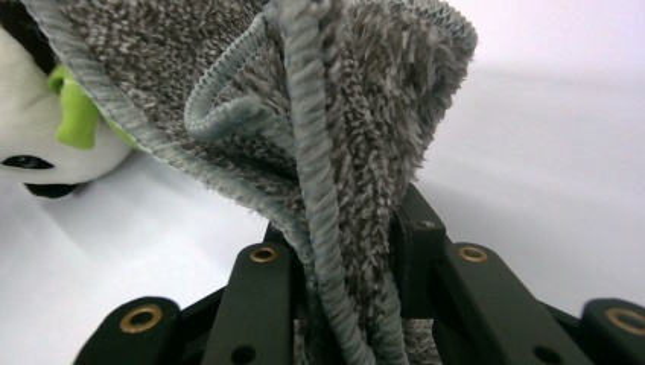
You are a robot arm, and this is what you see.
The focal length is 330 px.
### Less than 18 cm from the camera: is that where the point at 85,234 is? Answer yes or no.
no

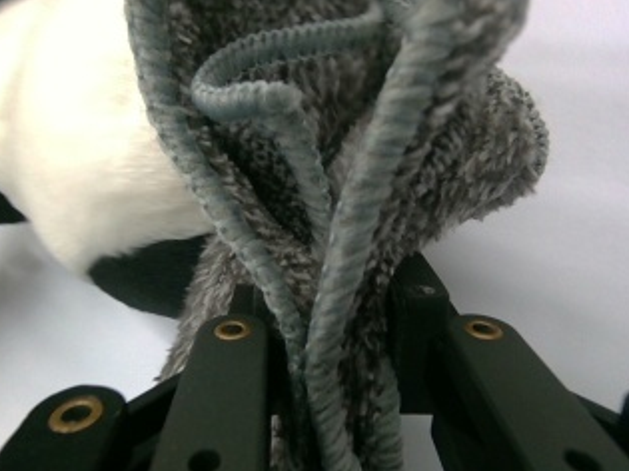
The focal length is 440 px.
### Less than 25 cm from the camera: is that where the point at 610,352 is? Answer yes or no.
yes

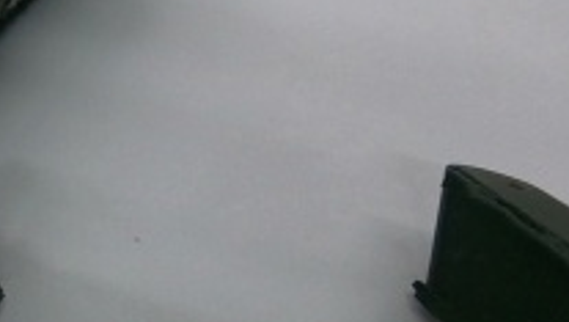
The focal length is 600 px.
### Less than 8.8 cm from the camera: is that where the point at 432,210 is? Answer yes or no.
no

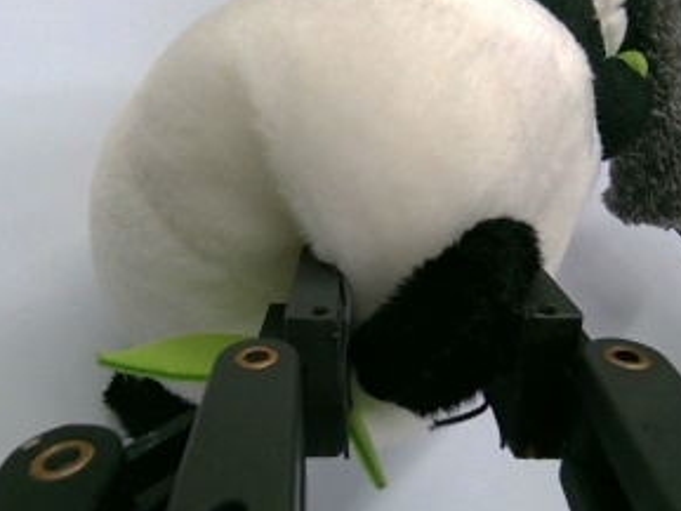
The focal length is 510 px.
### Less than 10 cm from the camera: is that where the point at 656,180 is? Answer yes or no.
no

